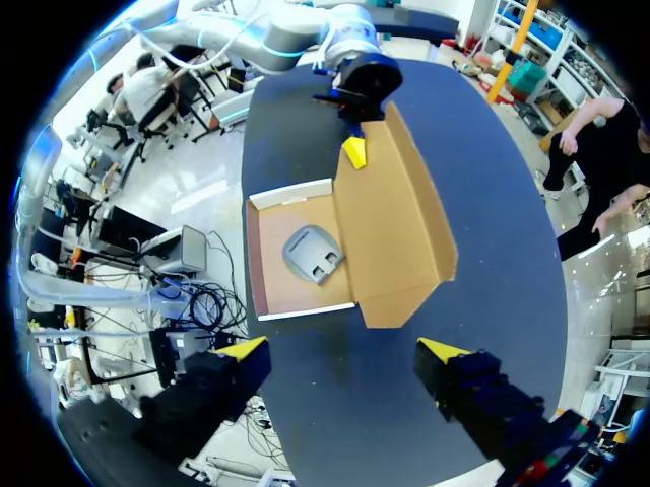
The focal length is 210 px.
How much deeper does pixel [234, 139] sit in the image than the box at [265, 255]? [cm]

101.7 cm

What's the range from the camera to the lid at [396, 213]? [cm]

20.5 cm

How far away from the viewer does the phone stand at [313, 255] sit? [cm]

31.8 cm

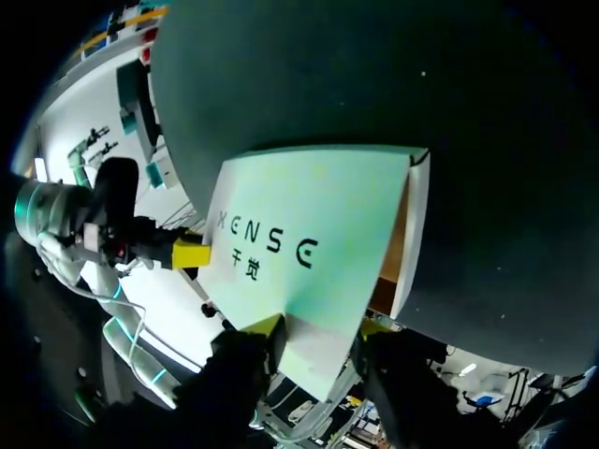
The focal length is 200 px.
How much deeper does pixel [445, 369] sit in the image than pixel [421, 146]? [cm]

136.8 cm

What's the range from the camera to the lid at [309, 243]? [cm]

10.0 cm

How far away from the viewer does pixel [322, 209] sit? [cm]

9.6 cm

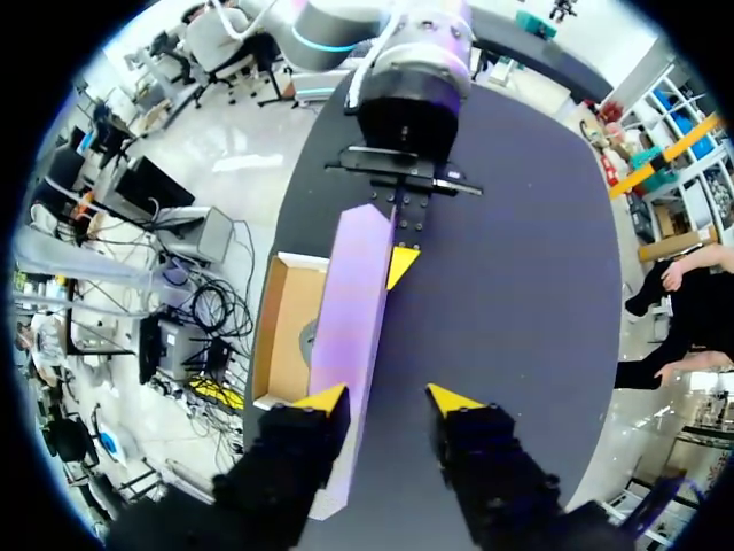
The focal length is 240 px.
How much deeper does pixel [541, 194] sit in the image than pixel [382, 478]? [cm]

7.2 cm

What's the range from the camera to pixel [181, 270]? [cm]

84.9 cm

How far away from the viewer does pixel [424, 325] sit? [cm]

31.3 cm

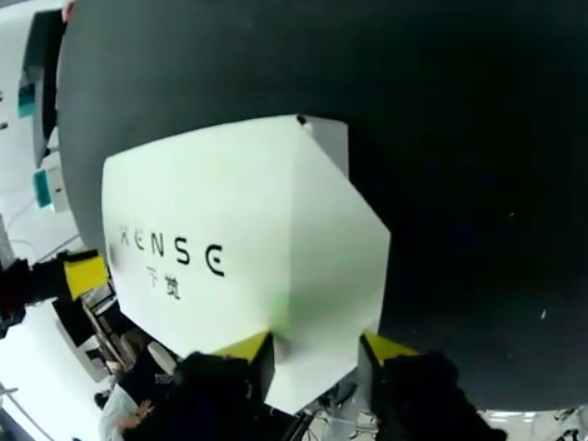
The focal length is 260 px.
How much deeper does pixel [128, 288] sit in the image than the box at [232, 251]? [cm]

7.1 cm

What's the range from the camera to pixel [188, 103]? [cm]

16.5 cm

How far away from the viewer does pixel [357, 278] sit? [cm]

10.3 cm

